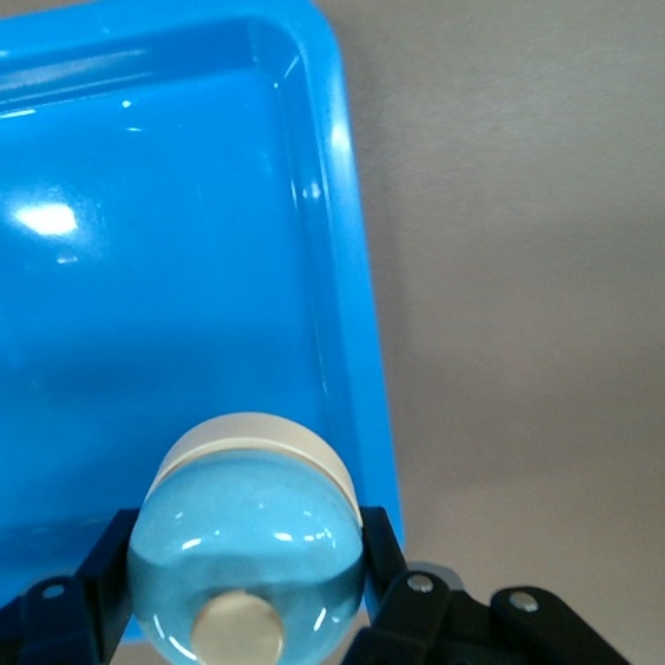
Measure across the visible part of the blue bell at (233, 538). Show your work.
True size: about 5.5 cm
Edges: (130, 538), (362, 538)
Size in pixels = 362 - 130 = 232 px
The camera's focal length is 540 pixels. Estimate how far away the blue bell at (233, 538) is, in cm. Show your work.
Depth = focal length * true size / size in pixels = 540 * 5.5 / 232 = 12.8 cm
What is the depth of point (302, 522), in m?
0.121
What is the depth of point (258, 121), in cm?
22.6
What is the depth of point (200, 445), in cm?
13.7
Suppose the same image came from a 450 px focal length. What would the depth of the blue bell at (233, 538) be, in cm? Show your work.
Depth = focal length * true size / size in pixels = 450 * 5.5 / 232 = 10.7 cm
